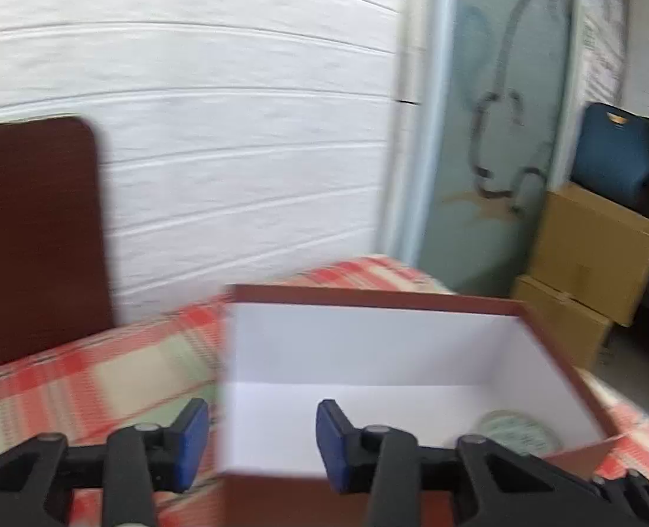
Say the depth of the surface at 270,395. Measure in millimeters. 378 millimeters
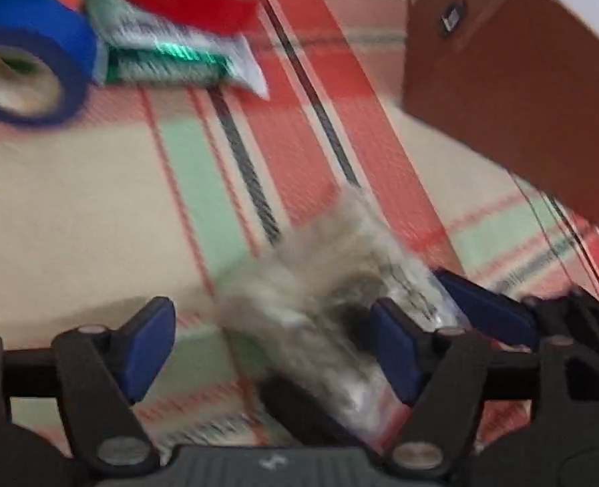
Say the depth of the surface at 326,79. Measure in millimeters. 243 millimeters
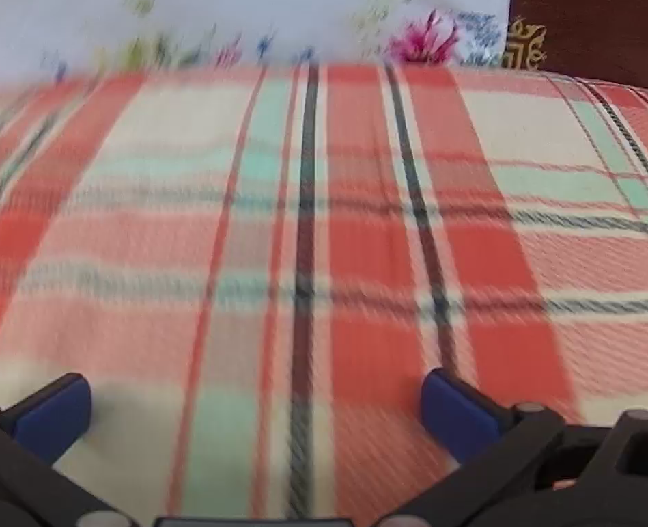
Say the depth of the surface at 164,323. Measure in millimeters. 159 millimeters
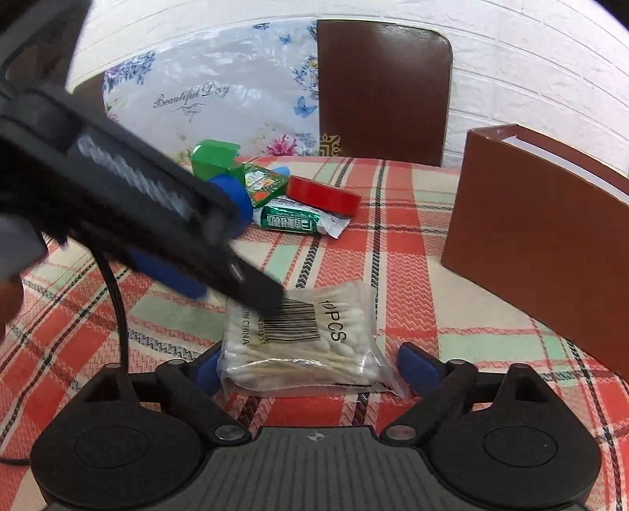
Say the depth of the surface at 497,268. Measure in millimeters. 174 millimeters
